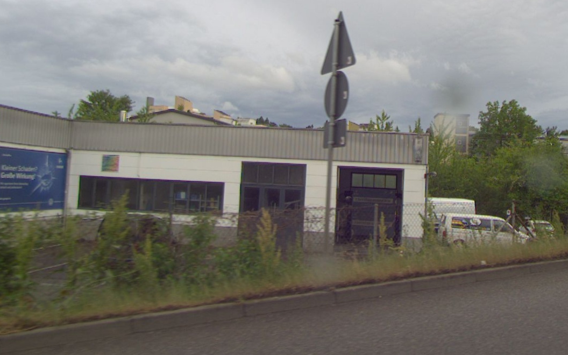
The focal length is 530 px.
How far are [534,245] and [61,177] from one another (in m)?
24.2

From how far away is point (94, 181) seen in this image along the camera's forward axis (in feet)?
96.8

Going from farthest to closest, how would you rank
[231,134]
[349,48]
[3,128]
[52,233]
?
1. [231,134]
2. [3,128]
3. [349,48]
4. [52,233]

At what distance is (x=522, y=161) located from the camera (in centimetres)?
3894

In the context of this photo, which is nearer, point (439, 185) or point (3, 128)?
point (3, 128)

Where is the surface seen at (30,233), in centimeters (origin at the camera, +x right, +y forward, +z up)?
(-245, 551, -51)

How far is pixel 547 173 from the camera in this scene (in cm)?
3814

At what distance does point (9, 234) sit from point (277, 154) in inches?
759

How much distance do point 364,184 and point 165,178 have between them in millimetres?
13825

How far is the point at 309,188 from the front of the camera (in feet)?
81.3

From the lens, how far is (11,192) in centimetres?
2349

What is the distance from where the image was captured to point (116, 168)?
26519mm

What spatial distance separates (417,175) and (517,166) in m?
19.0

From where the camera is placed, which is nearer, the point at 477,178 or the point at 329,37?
the point at 329,37

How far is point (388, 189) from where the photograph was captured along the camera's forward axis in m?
34.3

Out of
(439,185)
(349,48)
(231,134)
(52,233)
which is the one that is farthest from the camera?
(439,185)

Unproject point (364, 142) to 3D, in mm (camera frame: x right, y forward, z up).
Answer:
(3753, 24310, 1571)

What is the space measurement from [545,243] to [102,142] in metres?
23.0

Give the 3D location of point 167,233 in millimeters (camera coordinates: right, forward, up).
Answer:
(-1406, 6735, -650)

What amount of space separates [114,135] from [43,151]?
3.07 metres

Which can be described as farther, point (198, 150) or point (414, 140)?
point (198, 150)

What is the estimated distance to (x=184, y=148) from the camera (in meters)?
25.9

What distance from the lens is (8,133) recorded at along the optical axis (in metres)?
23.0
